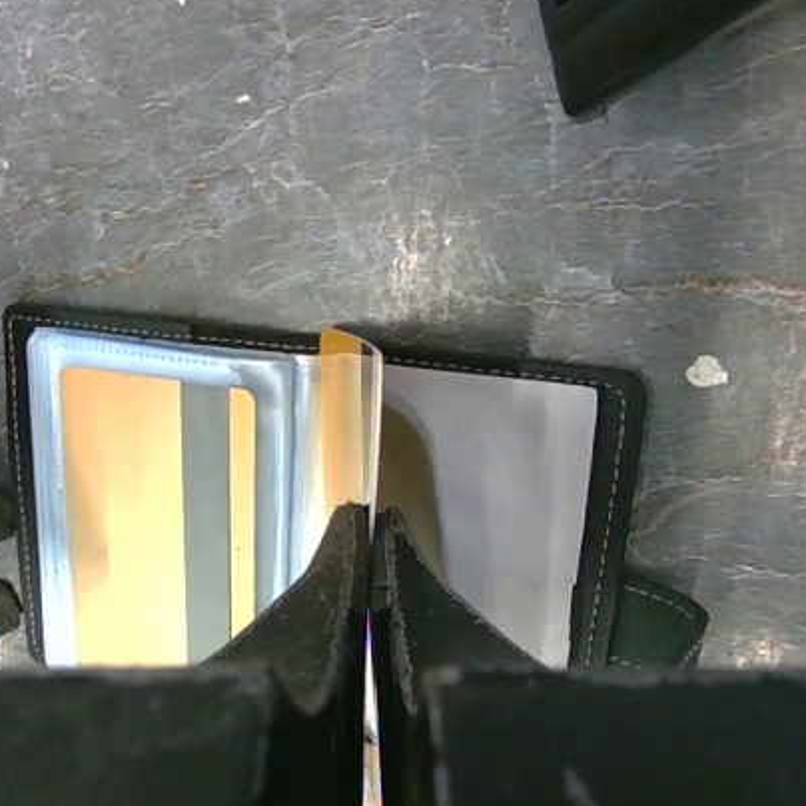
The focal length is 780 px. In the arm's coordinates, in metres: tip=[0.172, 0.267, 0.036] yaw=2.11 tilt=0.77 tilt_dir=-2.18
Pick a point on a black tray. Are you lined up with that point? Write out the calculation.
Black tray: pixel (645, 14)
Going straight down, the gripper lands at: (414, 493)
Gap right in the image ≈ 0.046 m
Gap up in the image ≈ 0.079 m
Image right, in the arm's axes = (cos(yaw), sin(yaw)) = (cos(2.11), sin(2.11)) = (-0.513, 0.858)
Image up, in the arm's axes = (-sin(yaw), cos(yaw)) = (-0.858, -0.513)
Move = gap right × image right + gap up × image up = 0.046 × (-0.513, 0.858) + 0.079 × (-0.858, -0.513) = (-0.091, -0.001) m
Goal = tip + move = (0.172, 0.267) + (-0.091, -0.001) = (0.081, 0.266) m
Distance to move = √((-0.091)² + (-0.001)²) = 0.091 m
Lined up (within 0.02 m)? 0.091 ≥ 0.02, so no
